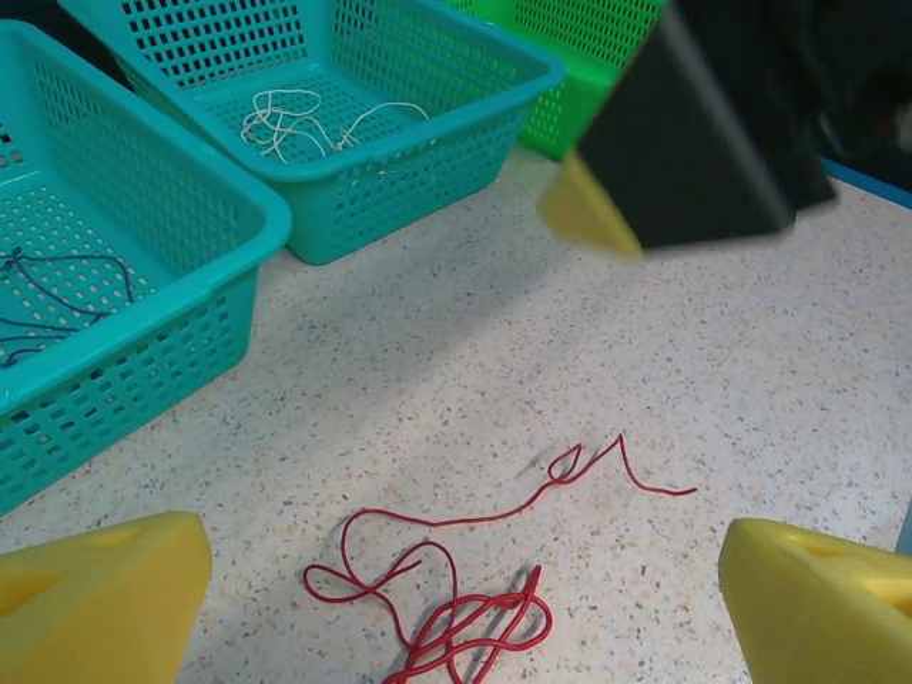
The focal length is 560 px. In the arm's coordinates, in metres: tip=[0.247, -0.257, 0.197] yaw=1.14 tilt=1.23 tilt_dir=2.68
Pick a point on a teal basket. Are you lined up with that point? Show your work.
Teal basket: pixel (124, 210)
Where the gripper would land if lowered vertically: below the image
Error right in the image ~ -0.232 m
Error up in the image ~ 0.292 m
Image right, in the arm's axes = (cos(yaw), sin(yaw)) = (cos(1.14), sin(1.14)) = (0.418, 0.909)
Image up, in the arm's axes = (-sin(yaw), cos(yaw)) = (-0.909, 0.418)
Move = error right * image right + error up * image up = -0.232 * (0.418, 0.909) + 0.292 * (-0.909, 0.418) = (-0.362, -0.089) m
Target = tip + move = (0.247, -0.257) + (-0.362, -0.089) = (-0.115, -0.346) m
Length of the move = sqrt((-0.362)**2 + (-0.089)**2) = 0.373 m
Lined up (within 0.02 m)? 0.373 >= 0.02, so no
